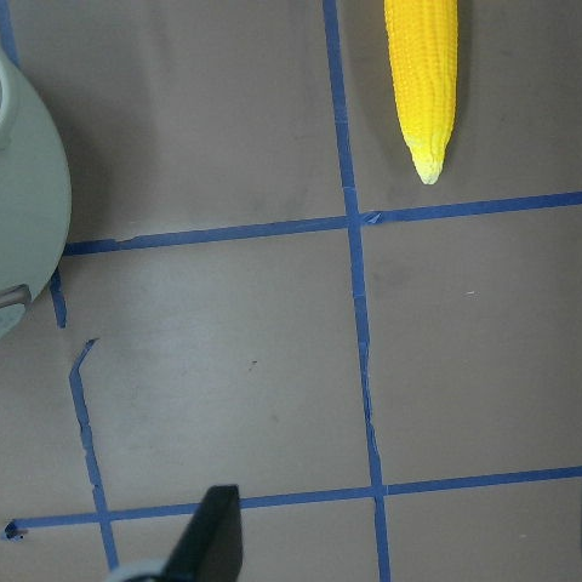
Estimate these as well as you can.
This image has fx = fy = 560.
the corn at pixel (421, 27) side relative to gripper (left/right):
right
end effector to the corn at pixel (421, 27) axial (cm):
23.5
